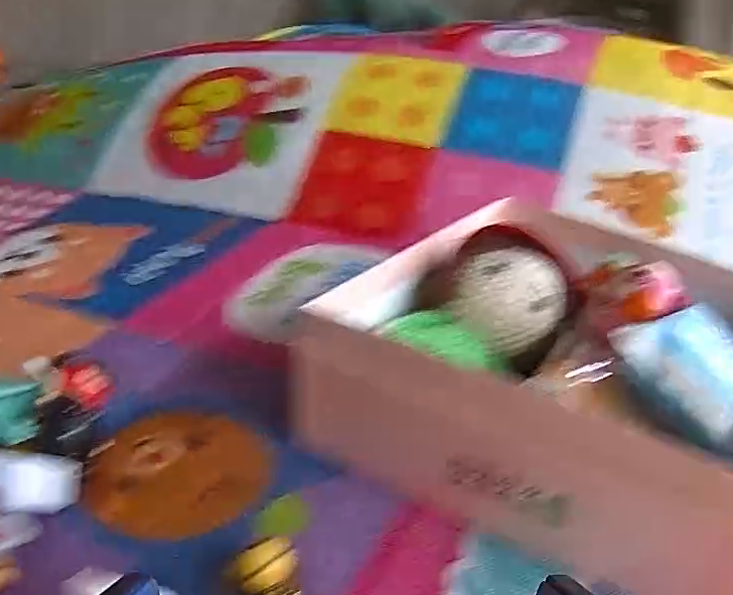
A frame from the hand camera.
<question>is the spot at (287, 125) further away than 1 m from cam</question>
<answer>No</answer>
